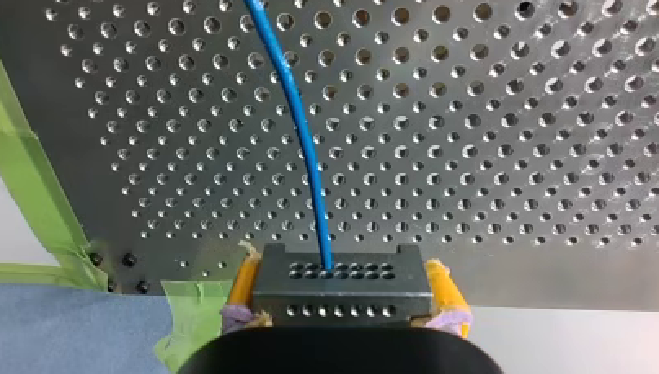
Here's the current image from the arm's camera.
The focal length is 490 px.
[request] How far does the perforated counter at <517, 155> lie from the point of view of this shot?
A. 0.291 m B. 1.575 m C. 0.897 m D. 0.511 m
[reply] A. 0.291 m
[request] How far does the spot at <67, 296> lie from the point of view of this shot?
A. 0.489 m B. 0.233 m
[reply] A. 0.489 m
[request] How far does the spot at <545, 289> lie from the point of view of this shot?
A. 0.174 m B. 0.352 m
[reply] B. 0.352 m
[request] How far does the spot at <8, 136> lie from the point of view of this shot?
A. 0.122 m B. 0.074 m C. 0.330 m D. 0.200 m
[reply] C. 0.330 m
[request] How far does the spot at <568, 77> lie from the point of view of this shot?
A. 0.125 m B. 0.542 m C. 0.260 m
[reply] C. 0.260 m
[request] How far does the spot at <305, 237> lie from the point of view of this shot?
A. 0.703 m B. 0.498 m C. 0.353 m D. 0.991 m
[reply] C. 0.353 m
